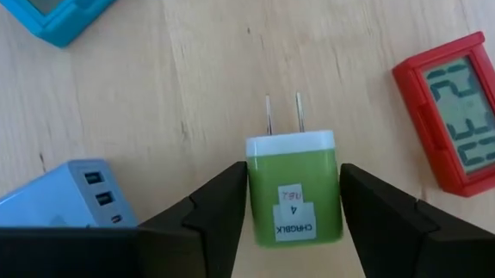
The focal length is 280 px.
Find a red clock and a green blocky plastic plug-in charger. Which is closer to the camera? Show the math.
Red clock: pixel (473, 140), depth ~ 11.6 cm
Green blocky plastic plug-in charger: pixel (293, 180), depth ~ 9.3 cm
Comparison: 9.3 < 11.6
Answer: green blocky plastic plug-in charger
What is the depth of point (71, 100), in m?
0.127
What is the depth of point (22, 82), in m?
0.127
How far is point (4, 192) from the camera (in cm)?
12.3
